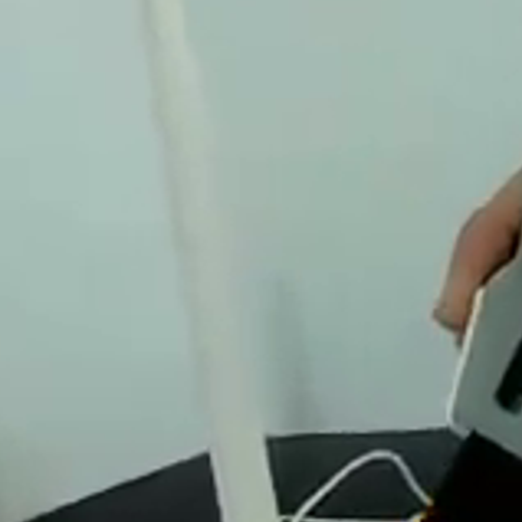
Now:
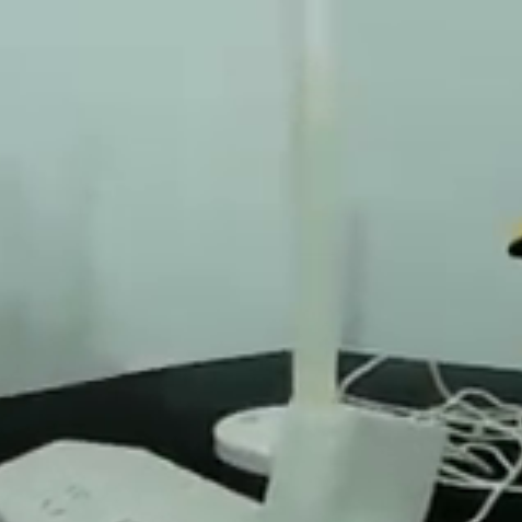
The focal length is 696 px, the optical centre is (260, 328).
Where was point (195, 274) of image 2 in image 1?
[100, 382]
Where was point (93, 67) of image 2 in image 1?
out of view
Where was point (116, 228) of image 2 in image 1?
out of view
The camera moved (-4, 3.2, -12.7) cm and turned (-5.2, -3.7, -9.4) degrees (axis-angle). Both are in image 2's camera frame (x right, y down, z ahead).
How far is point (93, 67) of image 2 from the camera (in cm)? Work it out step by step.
Match in image 1: out of view, so can't triangulate
Depth by eye ≈ 67.1 cm
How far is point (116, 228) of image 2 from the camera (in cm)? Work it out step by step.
Match in image 1: out of view, so can't triangulate
Depth by eye ≈ 71.4 cm
